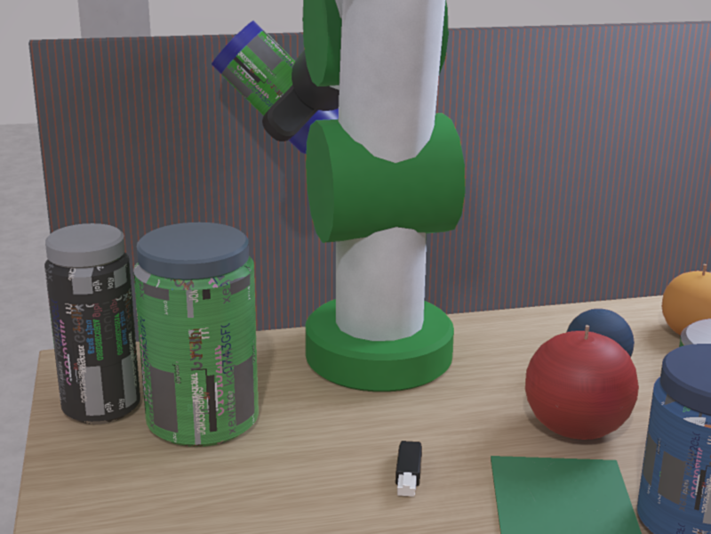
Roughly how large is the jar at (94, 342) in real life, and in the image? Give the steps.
Actual size ≈ 15.0 cm
Opposite edges: (83, 225), (102, 423)
Apparent size = √((102 - 83)² + (423 - 225)²) = 199 px
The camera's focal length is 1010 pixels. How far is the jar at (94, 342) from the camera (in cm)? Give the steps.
Depth = focal length · actual size / apparent size = 1010 · 15.0 / 199 = 76.1 cm
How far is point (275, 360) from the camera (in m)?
0.87
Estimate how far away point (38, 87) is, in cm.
112.3
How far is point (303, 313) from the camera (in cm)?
129.9
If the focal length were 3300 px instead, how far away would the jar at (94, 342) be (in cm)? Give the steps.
Depth = focal length · actual size / apparent size = 3300 · 15.0 / 199 = 248.7 cm
